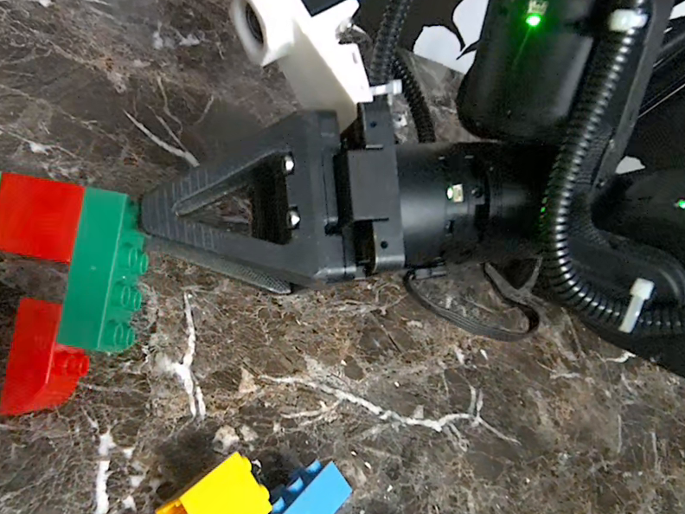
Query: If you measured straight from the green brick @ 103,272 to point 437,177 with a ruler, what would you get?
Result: 15.0cm
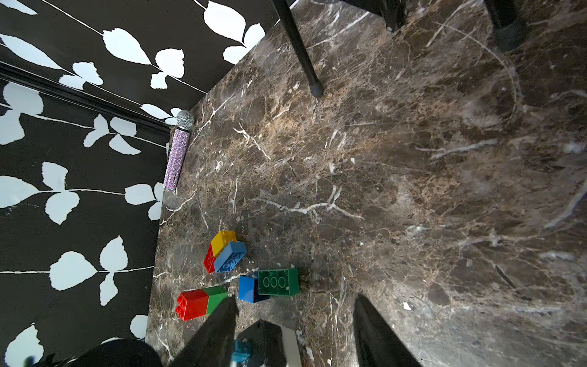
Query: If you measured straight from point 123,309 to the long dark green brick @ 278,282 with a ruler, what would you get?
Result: 70.8cm
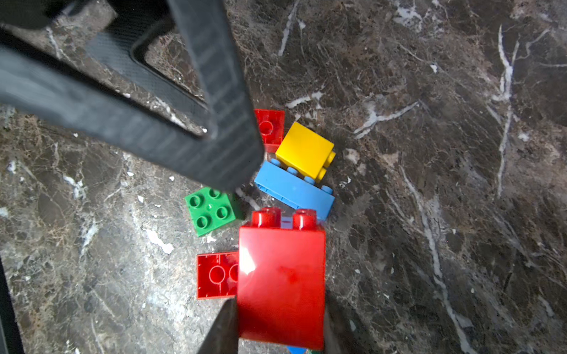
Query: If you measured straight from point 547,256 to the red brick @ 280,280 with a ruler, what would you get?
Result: 26.1cm
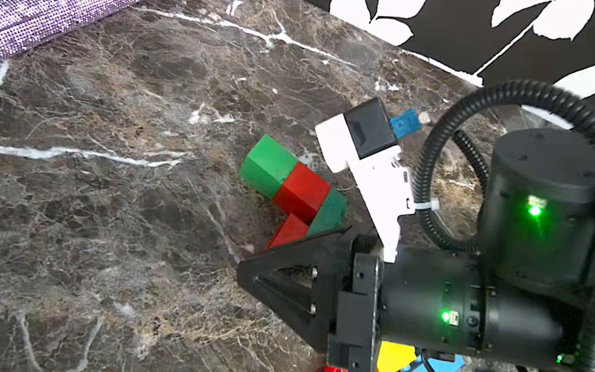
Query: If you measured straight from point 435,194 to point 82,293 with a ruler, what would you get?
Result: 36.5cm
